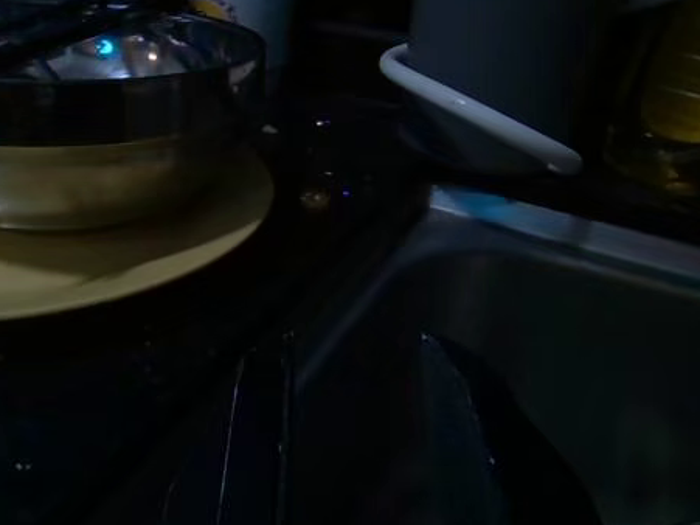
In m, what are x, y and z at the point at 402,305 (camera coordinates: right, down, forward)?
(0.027, 0.022, 0.332)

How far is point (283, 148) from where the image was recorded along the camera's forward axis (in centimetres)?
37.5

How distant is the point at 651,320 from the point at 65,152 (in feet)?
1.04

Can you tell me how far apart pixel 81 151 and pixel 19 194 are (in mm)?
29

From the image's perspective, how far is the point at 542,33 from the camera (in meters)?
0.34

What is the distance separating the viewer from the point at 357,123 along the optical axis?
441mm

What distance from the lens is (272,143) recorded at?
1.247 ft

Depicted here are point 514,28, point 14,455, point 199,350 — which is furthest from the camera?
point 514,28

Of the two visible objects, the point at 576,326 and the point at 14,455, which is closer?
the point at 14,455

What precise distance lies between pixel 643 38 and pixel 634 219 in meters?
0.11

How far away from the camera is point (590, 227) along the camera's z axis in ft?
1.25

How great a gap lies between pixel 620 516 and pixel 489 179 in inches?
9.13

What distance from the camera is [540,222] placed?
1.269 ft

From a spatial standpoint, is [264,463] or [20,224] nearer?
[264,463]

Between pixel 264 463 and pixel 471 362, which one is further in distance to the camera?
pixel 471 362

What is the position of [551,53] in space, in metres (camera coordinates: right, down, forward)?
(0.106, -0.111, 0.343)

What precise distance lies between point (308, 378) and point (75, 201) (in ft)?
0.35

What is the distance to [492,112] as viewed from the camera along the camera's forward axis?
12.83 inches

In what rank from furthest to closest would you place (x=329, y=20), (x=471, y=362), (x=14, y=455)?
1. (x=329, y=20)
2. (x=14, y=455)
3. (x=471, y=362)

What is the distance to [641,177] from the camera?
404 mm

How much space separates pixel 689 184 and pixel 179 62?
0.30 meters

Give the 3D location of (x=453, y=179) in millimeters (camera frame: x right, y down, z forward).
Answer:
(63, -51, 392)

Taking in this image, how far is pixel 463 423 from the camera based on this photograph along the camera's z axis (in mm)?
90
